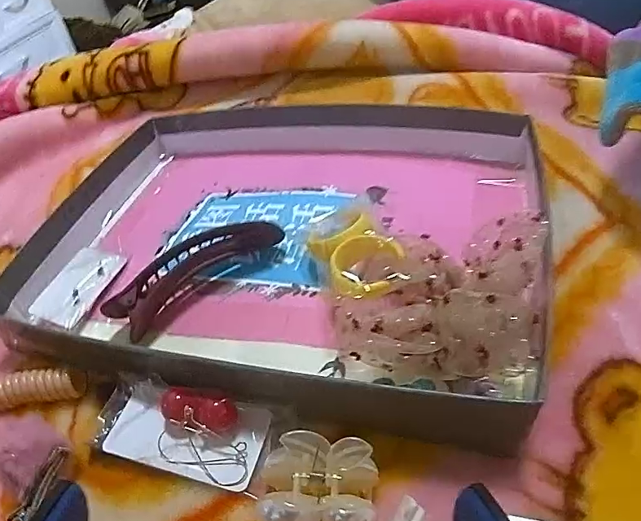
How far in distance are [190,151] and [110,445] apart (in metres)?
0.28

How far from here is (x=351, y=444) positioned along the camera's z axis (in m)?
0.17

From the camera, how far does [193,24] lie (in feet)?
2.96

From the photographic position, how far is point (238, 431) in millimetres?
199

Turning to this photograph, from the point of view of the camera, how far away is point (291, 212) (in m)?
0.32

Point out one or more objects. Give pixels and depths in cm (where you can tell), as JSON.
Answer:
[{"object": "grey shallow box", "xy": [534, 203]}, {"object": "maroon hair clip", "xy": [186, 277], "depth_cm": 26.8}, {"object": "sheer bow", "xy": [439, 301], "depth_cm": 21.7}]

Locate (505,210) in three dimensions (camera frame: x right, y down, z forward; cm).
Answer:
(11.5, -3.4, 29.7)

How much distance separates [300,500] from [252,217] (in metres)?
0.20

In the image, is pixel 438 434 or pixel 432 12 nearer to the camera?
pixel 438 434

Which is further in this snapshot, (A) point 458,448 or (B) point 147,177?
(B) point 147,177

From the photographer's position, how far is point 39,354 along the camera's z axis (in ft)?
0.84

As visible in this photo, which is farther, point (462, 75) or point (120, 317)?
point (462, 75)

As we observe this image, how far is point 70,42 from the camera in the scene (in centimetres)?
143.1

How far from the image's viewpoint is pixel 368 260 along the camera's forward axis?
248 mm

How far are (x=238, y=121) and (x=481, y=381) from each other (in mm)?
288

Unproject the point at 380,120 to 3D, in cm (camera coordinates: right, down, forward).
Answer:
(4.5, -10.3, 35.4)

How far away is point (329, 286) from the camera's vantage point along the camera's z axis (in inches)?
9.63

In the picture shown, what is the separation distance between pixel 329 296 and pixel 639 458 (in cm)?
16.2
